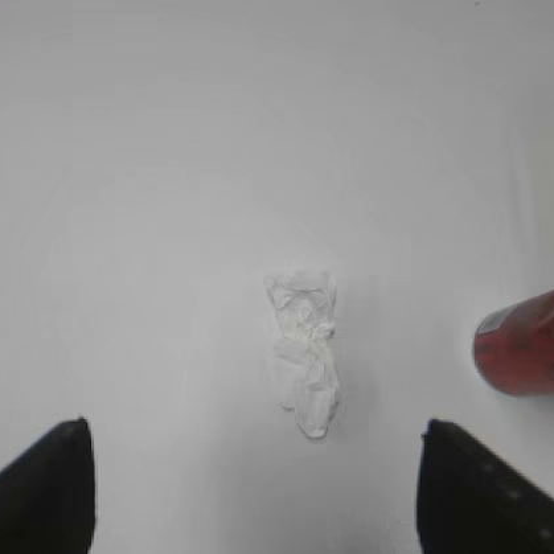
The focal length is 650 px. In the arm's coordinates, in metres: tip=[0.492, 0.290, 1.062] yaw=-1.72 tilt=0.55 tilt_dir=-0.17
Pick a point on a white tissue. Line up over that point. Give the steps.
White tissue: at (302, 296)
Spot straight below the gripper: (241, 430)
Error right in the image ≈ 0.036 m
Error up in the image ≈ 0.081 m
Image right, in the arm's axes = (cos(yaw), sin(yaw)) = (cos(-1.72), sin(-1.72)) = (-0.149, -0.989)
Image up, in the arm's axes = (-sin(yaw), cos(yaw)) = (0.989, -0.149)
Move = error right × image right + error up × image up = 0.036 × (-0.149, -0.989) + 0.081 × (0.989, -0.149) = (0.075, -0.048) m
Target = tip + move = (0.492, 0.290) + (0.075, -0.048) = (0.567, 0.242) m
Distance to move = √(0.075² + (-0.048)²) = 0.089 m
Lined up already (within 0.02 m)? 0.089 ≥ 0.02, so no
